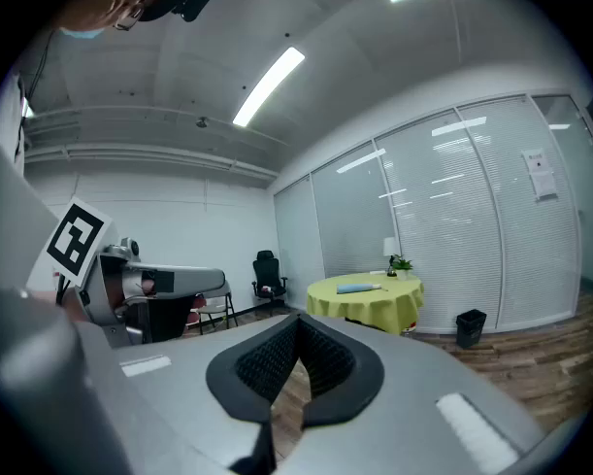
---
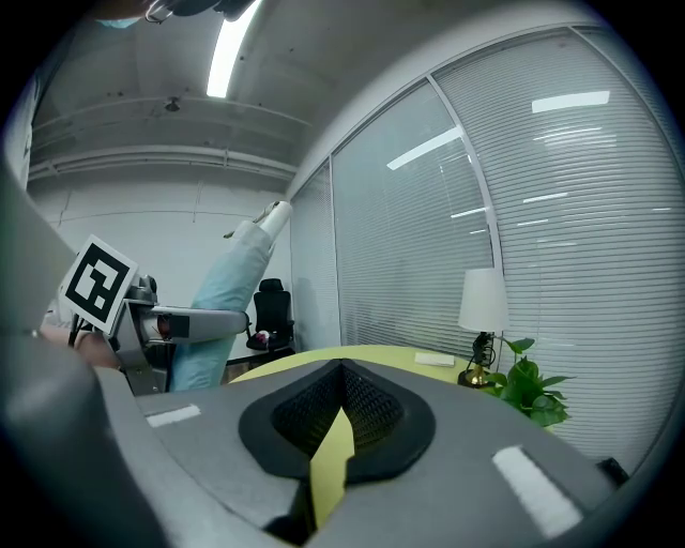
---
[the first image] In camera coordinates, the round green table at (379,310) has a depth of 0.76 meters.
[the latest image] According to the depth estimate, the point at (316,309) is 1.66 meters from the camera.
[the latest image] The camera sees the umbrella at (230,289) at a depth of 0.17 meters.
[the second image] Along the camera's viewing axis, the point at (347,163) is 1.24 meters out.
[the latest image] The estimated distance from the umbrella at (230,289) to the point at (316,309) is 1.54 meters.
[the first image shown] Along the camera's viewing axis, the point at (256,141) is 2.65 meters out.
